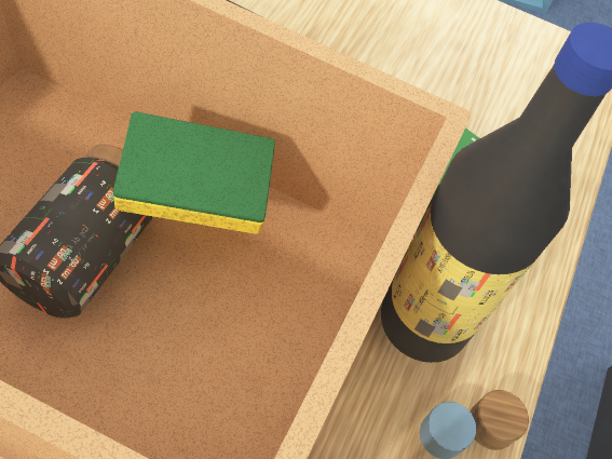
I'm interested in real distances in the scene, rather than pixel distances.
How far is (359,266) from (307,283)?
0.048m

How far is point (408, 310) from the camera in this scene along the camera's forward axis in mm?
503

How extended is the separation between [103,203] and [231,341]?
0.457 feet

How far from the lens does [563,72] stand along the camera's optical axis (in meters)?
0.319

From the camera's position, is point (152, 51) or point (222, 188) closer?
point (222, 188)

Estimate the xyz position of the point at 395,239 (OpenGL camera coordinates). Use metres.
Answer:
(0.052, -0.006, -0.401)

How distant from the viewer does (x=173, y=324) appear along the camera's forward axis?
536mm

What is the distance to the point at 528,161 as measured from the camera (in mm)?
362

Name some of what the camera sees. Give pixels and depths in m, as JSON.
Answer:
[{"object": "sponge", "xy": [194, 173], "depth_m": 0.501}, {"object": "cylinder", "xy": [447, 430], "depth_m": 0.494}, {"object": "bottle", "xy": [500, 204], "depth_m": 0.379}, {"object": "jar", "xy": [69, 238], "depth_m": 0.486}]

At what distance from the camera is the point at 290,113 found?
52.5 cm

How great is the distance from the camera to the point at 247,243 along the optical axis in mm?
581

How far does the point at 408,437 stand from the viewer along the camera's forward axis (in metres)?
0.514

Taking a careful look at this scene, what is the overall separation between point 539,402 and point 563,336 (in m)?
0.149

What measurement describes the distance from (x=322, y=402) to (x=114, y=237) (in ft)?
0.764

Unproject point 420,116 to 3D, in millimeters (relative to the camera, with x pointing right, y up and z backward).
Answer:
(77, 76, -466)

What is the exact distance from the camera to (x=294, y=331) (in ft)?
1.788
